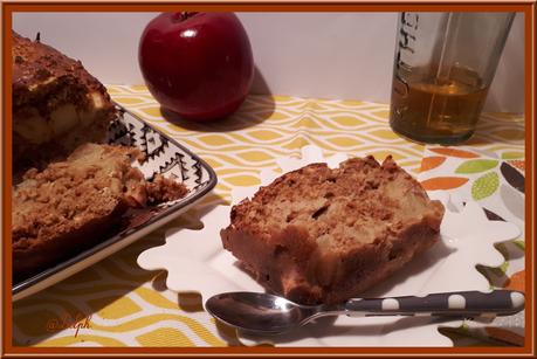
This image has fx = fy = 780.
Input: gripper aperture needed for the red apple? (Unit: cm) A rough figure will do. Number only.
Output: 7
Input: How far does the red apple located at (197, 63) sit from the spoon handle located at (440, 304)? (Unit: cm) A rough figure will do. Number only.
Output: 23
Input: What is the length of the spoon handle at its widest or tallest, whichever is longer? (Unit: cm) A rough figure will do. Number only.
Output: 7
